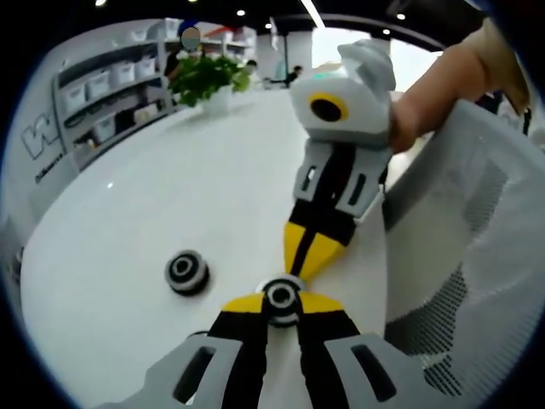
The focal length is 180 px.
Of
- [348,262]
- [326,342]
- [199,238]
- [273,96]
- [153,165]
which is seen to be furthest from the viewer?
[273,96]

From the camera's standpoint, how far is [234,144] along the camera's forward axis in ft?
1.27

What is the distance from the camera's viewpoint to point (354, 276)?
0.15 meters

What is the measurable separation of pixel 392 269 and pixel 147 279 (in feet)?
4.23

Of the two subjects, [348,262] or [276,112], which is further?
[276,112]

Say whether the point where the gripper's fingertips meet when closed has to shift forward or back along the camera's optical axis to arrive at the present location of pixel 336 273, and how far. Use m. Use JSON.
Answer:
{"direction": "forward", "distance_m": 0.038}

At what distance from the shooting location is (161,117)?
190.3 centimetres

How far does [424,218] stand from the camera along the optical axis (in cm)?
131.3

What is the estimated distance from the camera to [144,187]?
0.924 ft

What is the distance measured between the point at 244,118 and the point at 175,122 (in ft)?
1.43

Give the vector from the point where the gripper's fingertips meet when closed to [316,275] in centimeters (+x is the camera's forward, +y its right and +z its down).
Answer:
(3.8, 3.0, 0.1)

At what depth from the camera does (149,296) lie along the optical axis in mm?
133

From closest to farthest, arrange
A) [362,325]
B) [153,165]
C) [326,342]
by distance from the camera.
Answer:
[326,342], [362,325], [153,165]

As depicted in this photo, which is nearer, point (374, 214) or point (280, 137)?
point (374, 214)

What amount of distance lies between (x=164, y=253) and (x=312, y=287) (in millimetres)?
162

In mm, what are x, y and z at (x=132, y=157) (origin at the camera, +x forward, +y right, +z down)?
(436, -487, -174)

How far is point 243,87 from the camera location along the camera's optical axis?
25.16 inches

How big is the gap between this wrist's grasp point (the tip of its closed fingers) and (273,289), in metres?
0.01

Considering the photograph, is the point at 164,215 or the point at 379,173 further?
the point at 164,215

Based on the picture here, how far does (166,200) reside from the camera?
0.806 ft

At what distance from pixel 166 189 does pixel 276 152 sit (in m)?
0.21

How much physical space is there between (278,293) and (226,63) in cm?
79.9

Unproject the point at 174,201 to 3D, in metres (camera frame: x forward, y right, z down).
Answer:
(0.242, -0.158, -0.012)

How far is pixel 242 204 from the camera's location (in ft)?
0.75

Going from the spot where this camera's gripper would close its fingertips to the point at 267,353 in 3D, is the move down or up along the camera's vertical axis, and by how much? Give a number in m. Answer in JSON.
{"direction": "down", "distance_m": 0.049}

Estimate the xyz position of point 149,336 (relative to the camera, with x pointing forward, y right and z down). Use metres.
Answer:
(0.102, -0.119, 0.116)

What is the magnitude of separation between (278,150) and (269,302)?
29.3 cm
